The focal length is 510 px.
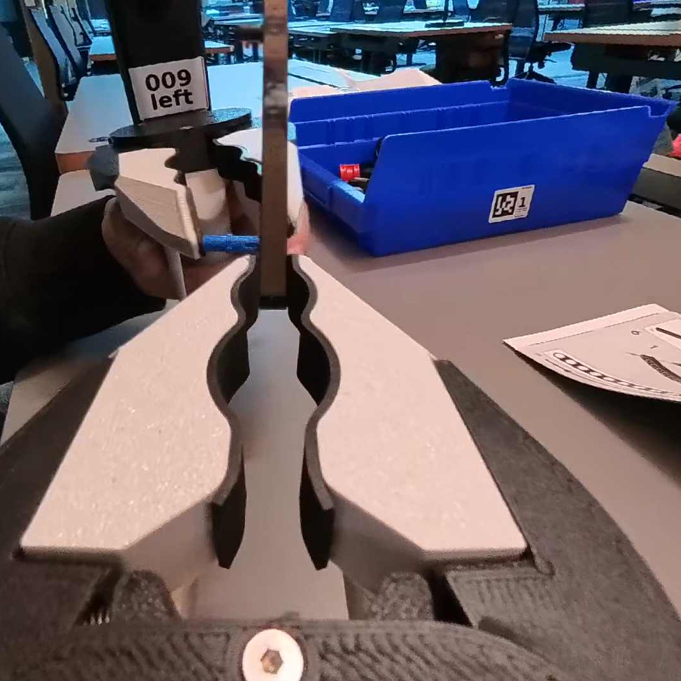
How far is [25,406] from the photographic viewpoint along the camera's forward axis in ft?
0.882

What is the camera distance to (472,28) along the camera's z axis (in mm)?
3148

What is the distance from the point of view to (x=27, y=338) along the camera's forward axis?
0.291 metres

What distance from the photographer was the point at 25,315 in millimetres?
286

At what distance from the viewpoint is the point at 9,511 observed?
0.209 ft

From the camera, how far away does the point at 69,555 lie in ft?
0.199

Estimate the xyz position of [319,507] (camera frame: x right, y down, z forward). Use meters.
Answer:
(-0.004, 0.023, 0.073)

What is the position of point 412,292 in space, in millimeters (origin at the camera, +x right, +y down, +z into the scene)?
(49, -38, 394)

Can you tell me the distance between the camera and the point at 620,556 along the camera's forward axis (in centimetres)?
7.1

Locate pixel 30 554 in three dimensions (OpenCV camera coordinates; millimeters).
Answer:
(-39, 26, 60)

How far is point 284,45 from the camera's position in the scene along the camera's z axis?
13.5cm

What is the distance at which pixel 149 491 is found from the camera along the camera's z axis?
2.71 inches
